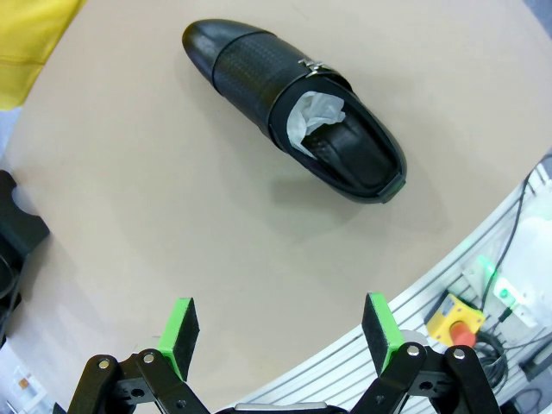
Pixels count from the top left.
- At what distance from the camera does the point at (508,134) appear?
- 11.2 in
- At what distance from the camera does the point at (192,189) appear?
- 14.2 in
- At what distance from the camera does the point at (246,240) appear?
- 14.3 in
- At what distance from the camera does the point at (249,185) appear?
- 13.7 in
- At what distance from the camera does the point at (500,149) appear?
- 11.4 in
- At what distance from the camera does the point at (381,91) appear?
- 11.9 in
